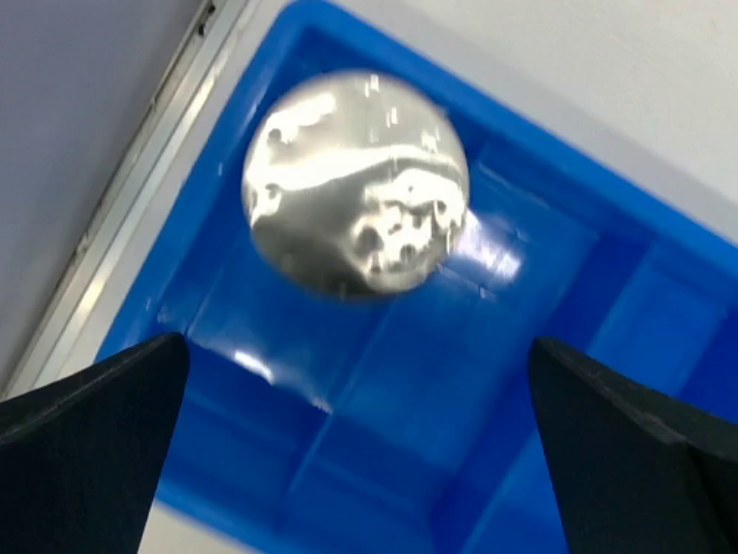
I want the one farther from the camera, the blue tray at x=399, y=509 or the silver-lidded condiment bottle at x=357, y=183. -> The blue tray.
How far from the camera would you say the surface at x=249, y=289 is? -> About 11.6 inches.
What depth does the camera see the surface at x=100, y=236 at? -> About 12.5 inches.
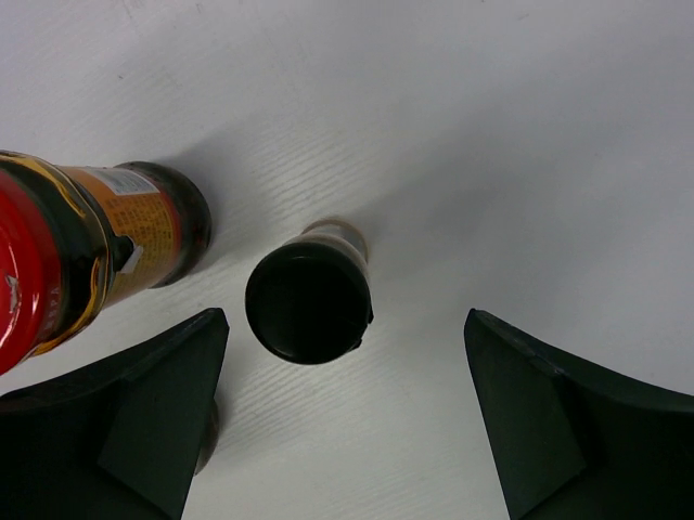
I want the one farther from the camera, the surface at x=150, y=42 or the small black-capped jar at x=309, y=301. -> The surface at x=150, y=42.
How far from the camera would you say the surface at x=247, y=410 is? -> About 10.0 inches.
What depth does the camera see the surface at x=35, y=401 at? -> About 2.6 inches.
